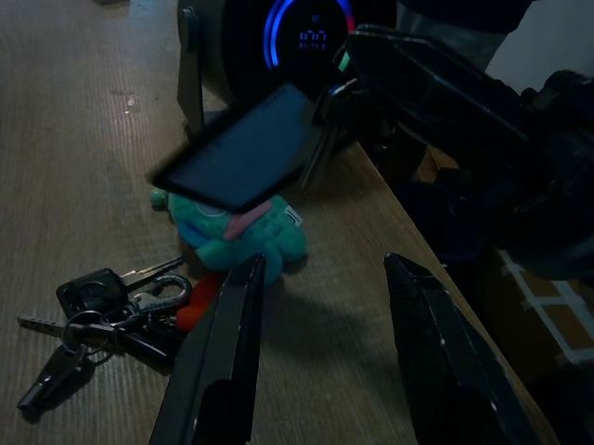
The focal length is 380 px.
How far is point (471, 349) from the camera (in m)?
0.074
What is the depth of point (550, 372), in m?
0.903
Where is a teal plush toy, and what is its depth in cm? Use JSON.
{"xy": [224, 238], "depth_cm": 24.5}
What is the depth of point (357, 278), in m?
0.287
